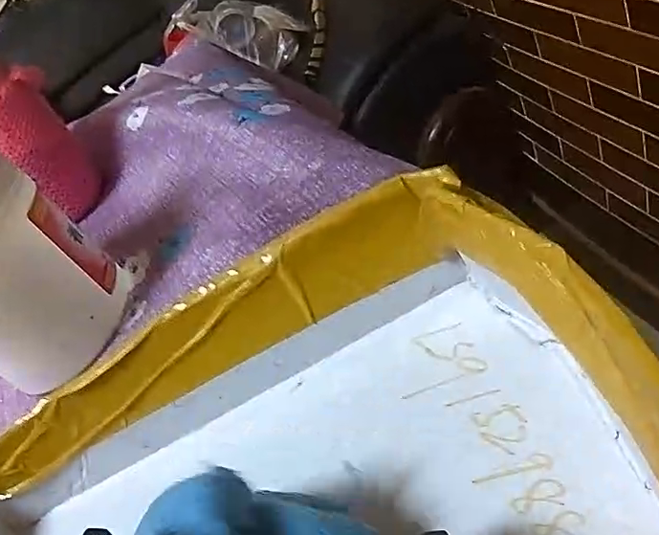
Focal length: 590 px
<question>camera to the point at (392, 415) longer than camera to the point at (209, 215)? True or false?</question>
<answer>False.</answer>
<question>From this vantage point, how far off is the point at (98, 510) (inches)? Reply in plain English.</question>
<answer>Around 7.7in.</answer>
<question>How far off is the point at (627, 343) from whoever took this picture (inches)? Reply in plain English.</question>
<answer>The depth is 4.3in.</answer>
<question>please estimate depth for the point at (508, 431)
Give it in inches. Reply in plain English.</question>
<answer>Estimated at 5.9in.</answer>
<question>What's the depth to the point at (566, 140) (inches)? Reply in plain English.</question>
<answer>That's 36.8in.</answer>
